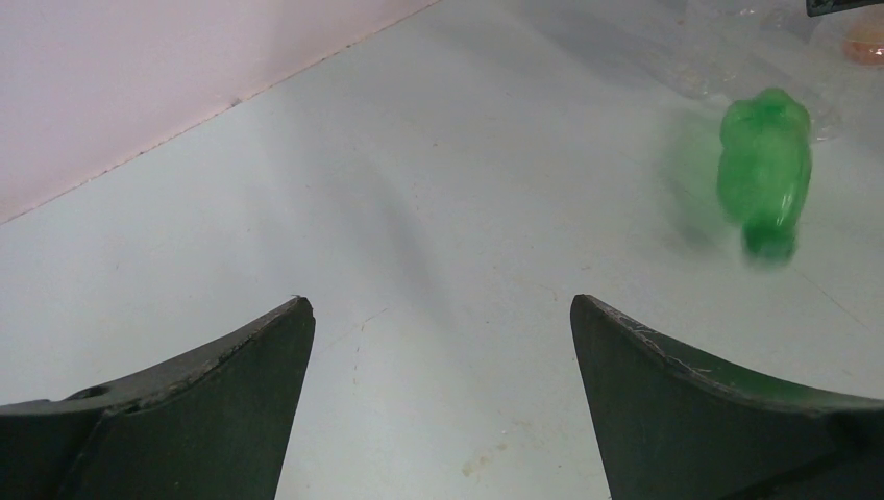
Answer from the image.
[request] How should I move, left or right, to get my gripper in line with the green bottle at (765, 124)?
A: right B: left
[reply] A
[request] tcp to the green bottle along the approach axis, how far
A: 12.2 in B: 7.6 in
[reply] B
